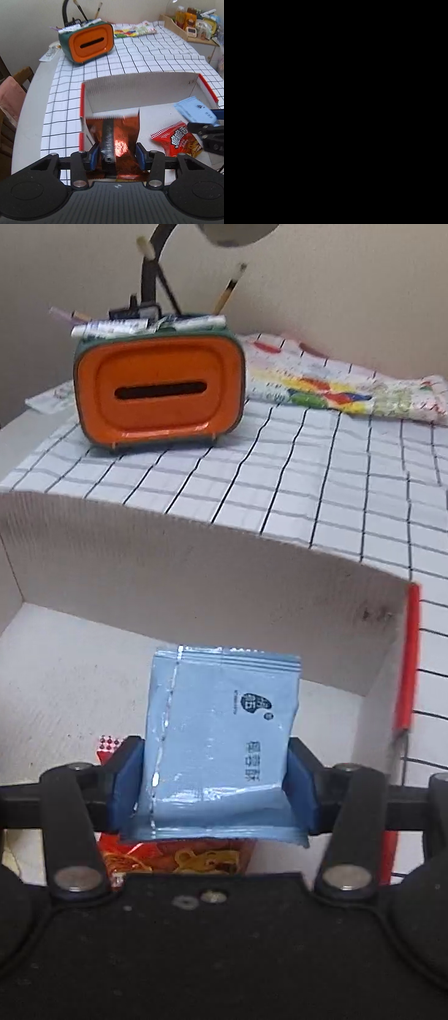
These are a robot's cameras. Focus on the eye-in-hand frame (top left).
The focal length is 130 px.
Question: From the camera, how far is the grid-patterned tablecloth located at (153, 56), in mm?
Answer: Around 486 mm.

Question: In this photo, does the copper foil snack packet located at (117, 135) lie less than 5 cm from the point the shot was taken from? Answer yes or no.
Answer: No.

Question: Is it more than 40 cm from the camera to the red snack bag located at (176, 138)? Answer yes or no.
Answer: No.

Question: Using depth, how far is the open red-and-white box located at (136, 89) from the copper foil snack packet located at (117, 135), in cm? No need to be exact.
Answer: Around 18 cm.

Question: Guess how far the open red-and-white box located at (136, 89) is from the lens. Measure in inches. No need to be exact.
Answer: Around 11 in.

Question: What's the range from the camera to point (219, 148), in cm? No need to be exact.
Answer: Around 10 cm.

